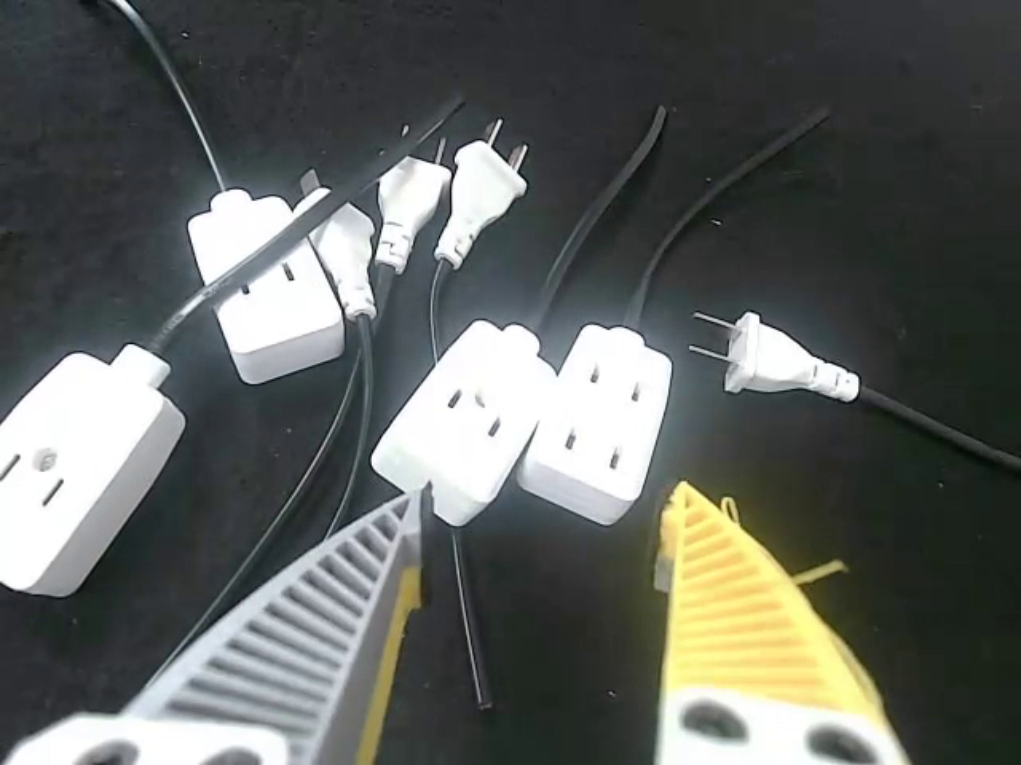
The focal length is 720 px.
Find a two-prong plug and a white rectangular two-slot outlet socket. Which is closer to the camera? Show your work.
Two-prong plug: at (487, 187), depth ≈ 23.5 cm
White rectangular two-slot outlet socket: at (586, 461), depth ≈ 18.1 cm
Depths: 18.1 < 23.5
Answer: white rectangular two-slot outlet socket
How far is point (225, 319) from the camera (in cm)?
19.0
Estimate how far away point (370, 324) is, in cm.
20.7
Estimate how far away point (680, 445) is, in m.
0.212
